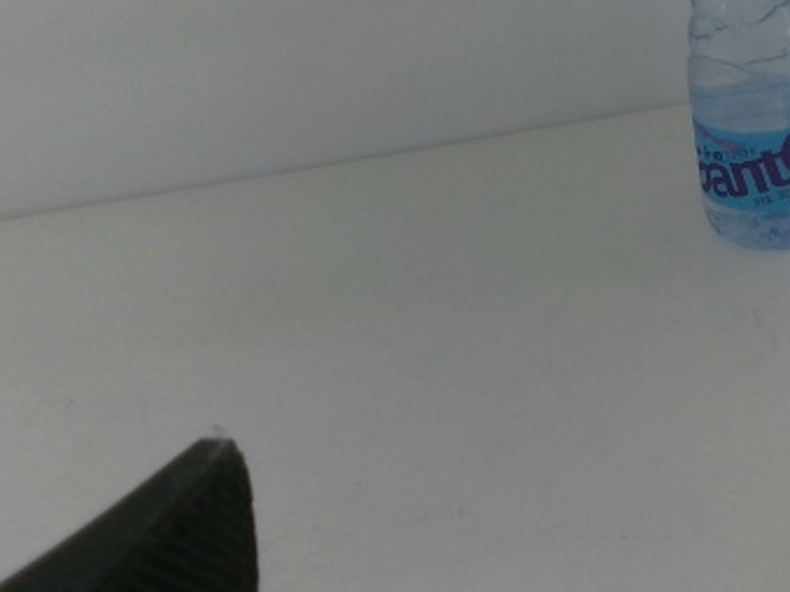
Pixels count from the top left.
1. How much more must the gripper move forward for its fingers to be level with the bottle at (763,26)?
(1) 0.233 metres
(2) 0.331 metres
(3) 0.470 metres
(2) 0.331 metres
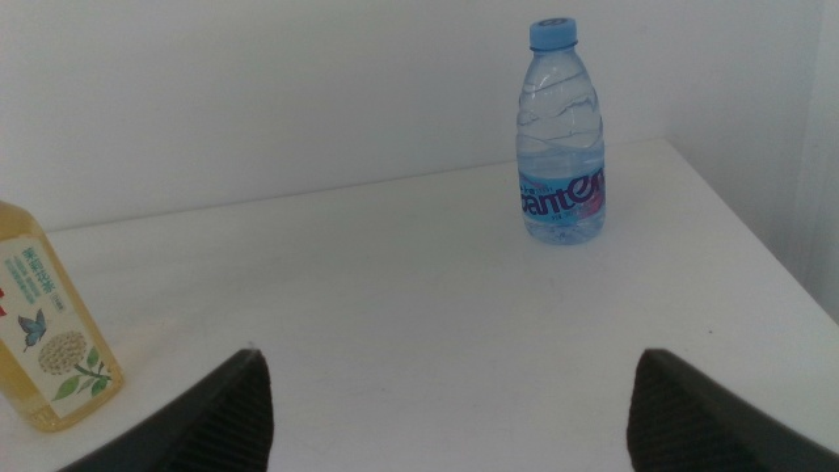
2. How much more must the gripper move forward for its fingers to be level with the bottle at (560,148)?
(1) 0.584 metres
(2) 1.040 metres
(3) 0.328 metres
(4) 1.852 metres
(3) 0.328 metres
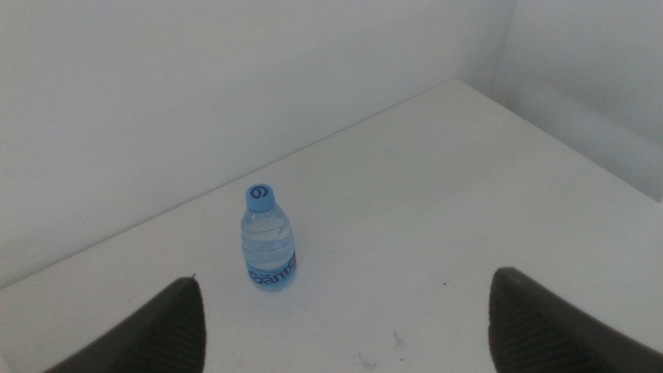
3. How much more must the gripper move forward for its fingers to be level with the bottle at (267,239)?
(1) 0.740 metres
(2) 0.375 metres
(2) 0.375 metres
